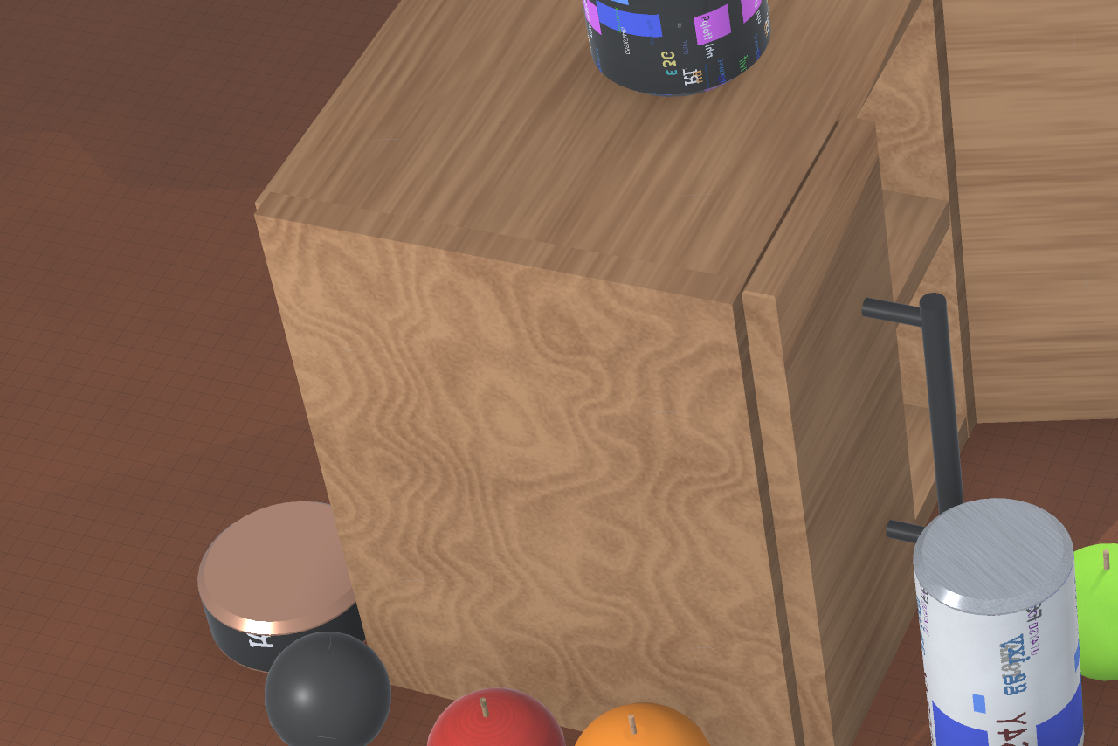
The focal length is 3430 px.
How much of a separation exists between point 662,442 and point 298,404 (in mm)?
385

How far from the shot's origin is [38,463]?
1717 mm

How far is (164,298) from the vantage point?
1.797 meters

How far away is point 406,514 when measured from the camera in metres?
1.481

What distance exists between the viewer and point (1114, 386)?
1.615 metres

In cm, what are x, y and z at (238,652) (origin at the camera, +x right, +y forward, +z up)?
(-14.8, 158.4, -12.9)

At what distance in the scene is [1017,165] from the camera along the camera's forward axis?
60.19 inches

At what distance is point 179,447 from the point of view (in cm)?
171.1

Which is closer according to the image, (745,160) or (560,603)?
(745,160)

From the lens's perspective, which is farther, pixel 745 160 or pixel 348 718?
pixel 348 718

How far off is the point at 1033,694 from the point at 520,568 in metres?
0.224

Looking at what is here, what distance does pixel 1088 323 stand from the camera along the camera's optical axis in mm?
1589

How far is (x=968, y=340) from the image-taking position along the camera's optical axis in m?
1.606

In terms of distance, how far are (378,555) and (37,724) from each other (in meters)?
0.197

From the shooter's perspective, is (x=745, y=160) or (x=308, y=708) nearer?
(x=745, y=160)

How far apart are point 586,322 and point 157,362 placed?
46.7 centimetres

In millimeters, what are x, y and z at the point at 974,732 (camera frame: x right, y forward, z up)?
(175, 1449, -152)
